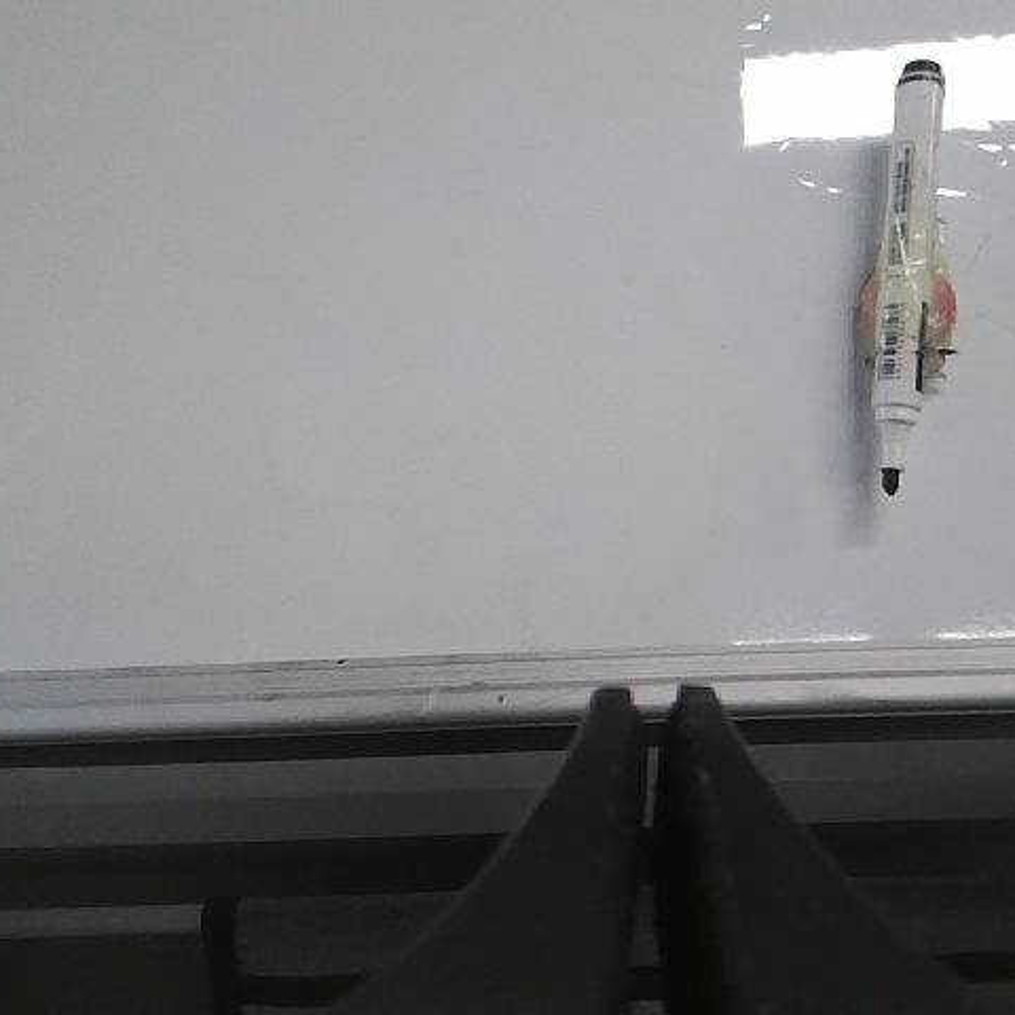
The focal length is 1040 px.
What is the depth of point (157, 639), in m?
0.312
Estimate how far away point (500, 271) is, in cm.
33.9
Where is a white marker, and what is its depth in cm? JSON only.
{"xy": [910, 237], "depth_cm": 33.5}
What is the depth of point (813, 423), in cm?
32.7
